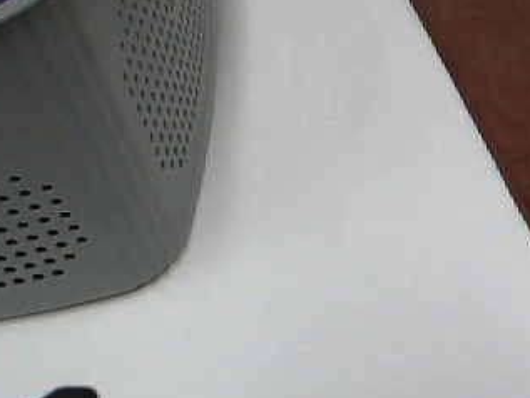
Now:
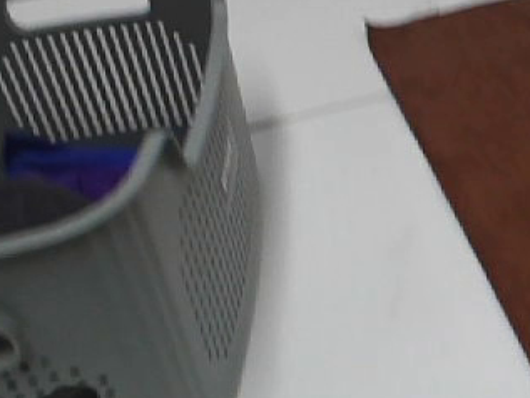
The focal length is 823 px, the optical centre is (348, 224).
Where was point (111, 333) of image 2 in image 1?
[49, 136]
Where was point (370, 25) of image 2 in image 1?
out of view
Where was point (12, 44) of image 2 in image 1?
out of view
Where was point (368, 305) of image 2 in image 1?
[331, 118]
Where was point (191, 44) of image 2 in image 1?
out of view
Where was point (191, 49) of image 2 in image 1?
out of view
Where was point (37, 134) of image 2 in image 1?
out of view
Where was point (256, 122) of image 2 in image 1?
out of view
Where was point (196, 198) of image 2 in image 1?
out of view
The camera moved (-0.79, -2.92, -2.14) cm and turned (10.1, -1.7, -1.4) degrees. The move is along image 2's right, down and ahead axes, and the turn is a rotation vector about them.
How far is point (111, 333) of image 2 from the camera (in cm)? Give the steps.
In image 1: (49, 136)
Lens distortion: small
With the camera's turn undone = (49, 136) rotated by (-10.1, 1.7, 1.4) degrees = (78, 275)
Disparity in y = 275 - 333 = -58 px
Pixels from centre = 275 - 224 = 51 px
Depth = (focal length · move down - pixels from centre · move ahead) / disparity = (823 · (-2.92) - 51 · (-2.14)) / (-58) = (-2403.16 - (-109.14)) / (-58) = -2294.02 / (-58) = 39.6 cm
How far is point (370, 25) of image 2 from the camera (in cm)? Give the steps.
In image 1: out of view, so can't triangulate
Estimated depth ≈ 87.8 cm
